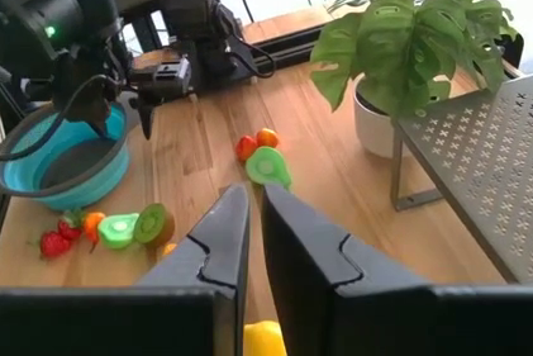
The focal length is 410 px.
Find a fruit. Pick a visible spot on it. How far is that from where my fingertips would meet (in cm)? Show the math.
Where the fingertips would meet: at (261, 198), depth ≈ 10.9 cm
Fruit: at (155, 227), depth ≈ 47.9 cm
Forward = object depth - fingertip depth = 47.9 - 10.9 = 37.0 cm
Right of the fingertips ≈ -8.8 cm
Down from the fingertips ≈ 9.7 cm
Straight-line distance = √(forward² + right² + down²) = √(37.0² + (-8.8)² + 9.7²) = 39.2 cm
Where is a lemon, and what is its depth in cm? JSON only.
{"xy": [261, 332], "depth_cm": 36.2}
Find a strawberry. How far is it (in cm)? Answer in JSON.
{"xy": [56, 243], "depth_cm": 51.2}
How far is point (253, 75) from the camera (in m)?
0.689
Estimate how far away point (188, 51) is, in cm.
72.1
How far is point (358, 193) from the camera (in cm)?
48.8
